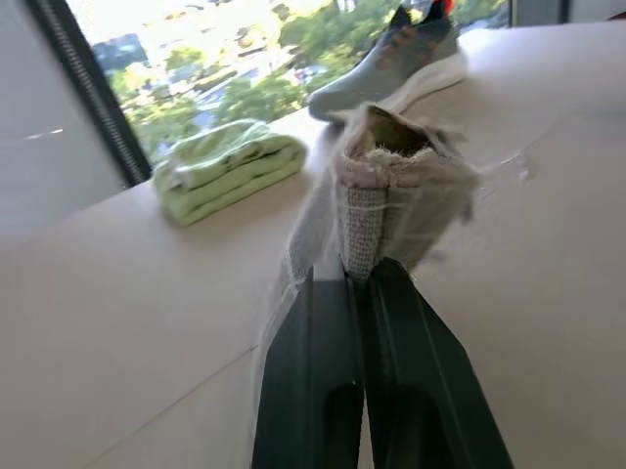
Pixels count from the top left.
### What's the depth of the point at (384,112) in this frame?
8.6 cm.

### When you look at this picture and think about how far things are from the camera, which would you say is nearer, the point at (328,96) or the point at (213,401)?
The point at (213,401).

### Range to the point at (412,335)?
6.5 cm.

